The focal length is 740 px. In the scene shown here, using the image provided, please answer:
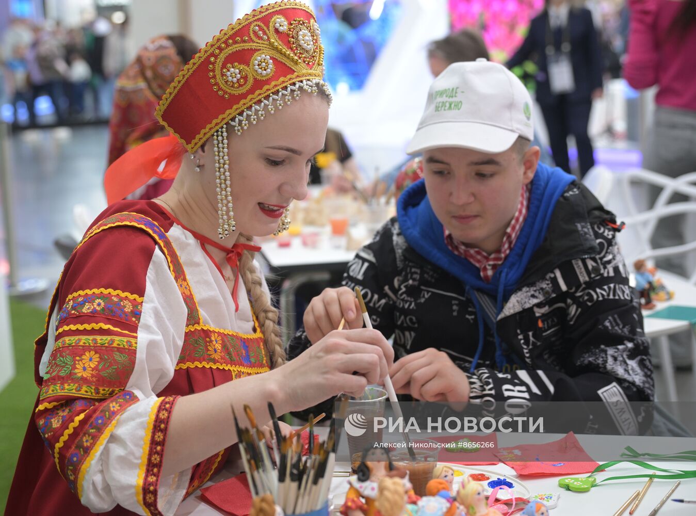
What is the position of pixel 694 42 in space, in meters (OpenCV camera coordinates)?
(1.89, -1.18, 4.07)

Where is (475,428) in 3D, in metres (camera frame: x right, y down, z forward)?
(0.25, 0.33, 1.43)

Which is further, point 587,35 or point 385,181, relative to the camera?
point 587,35

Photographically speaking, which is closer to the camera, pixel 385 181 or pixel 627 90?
pixel 385 181

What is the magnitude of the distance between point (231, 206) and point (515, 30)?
8659 millimetres

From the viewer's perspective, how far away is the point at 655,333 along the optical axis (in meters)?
2.36

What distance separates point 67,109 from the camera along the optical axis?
58.3ft

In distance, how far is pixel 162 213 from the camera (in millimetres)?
1432

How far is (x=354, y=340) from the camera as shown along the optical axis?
3.92 ft

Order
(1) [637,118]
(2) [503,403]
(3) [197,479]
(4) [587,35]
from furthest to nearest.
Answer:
(1) [637,118]
(4) [587,35]
(2) [503,403]
(3) [197,479]

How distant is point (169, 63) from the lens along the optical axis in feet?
12.8

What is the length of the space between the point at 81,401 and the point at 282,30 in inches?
29.2

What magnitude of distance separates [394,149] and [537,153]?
21.3 feet

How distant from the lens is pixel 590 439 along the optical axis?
58.8 inches

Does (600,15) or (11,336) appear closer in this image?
(11,336)

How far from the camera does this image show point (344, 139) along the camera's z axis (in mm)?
6332

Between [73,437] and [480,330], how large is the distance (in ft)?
3.61

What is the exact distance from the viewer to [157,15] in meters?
5.47

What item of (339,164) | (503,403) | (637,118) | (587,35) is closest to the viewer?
(503,403)

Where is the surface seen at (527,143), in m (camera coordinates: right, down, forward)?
(0.46, -0.30, 1.93)

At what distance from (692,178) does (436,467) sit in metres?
3.11

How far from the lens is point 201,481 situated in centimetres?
139

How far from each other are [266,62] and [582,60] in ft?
20.3
